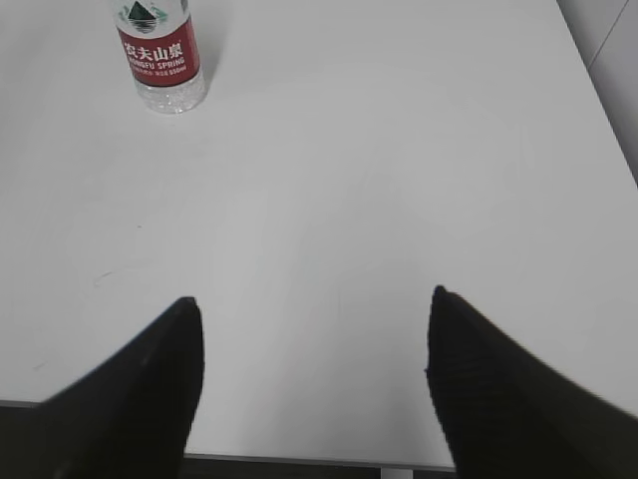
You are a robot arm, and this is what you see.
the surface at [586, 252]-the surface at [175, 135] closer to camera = The surface at [586, 252].
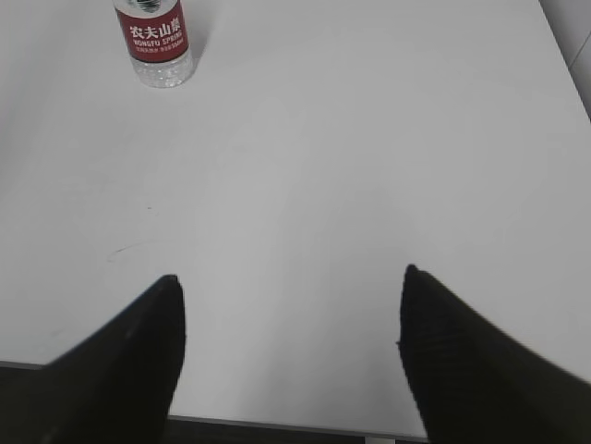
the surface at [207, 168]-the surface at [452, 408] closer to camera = The surface at [452, 408].
